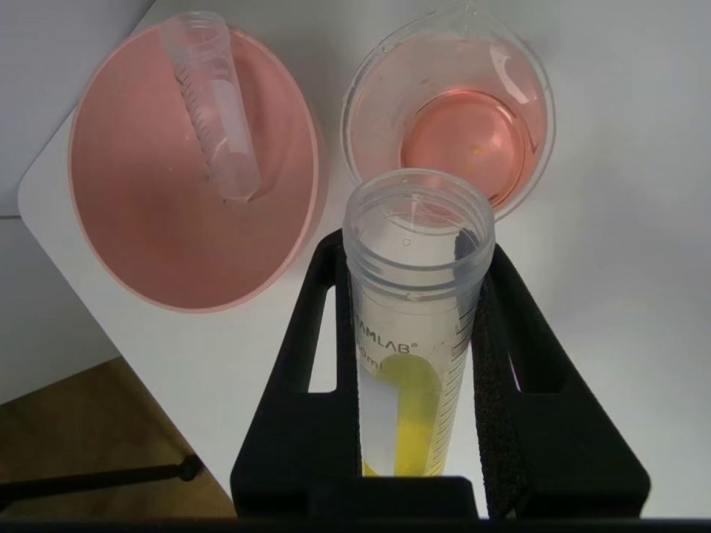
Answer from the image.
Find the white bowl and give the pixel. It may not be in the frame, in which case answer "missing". missing
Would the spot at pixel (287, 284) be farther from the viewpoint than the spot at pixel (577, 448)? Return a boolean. True
